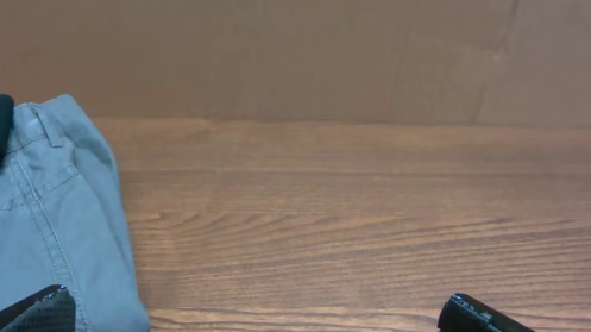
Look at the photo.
1. Along the approach vector, what's the offset from the TCP to the grey cloth at 45,242 in inches?
5.6 in.
2. Is the grey cloth at 45,242 to your left, gripper-wise? True or false?
True.
